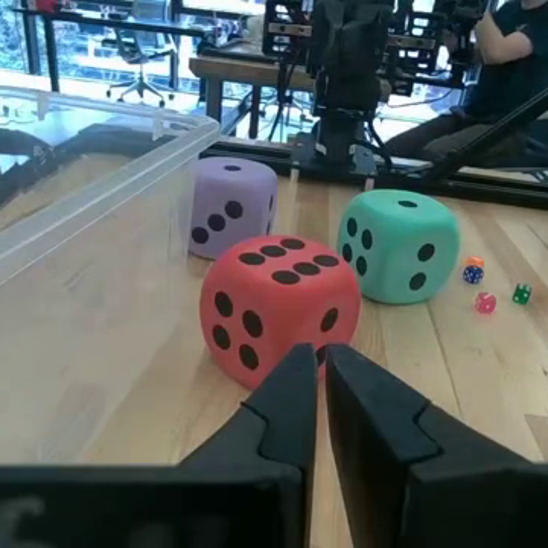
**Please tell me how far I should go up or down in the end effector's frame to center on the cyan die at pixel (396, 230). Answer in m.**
0.044 meters down

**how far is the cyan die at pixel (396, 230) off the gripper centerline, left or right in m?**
0.083 meters right

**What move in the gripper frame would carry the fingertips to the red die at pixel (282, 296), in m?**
0.009 meters left, then 0.051 meters down, then 0.167 meters forward

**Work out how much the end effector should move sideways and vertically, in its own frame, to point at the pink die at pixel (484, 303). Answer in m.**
0.172 meters right, then 0.115 meters down

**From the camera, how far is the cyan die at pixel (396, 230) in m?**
0.399 meters

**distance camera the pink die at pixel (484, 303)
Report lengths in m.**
0.440 meters

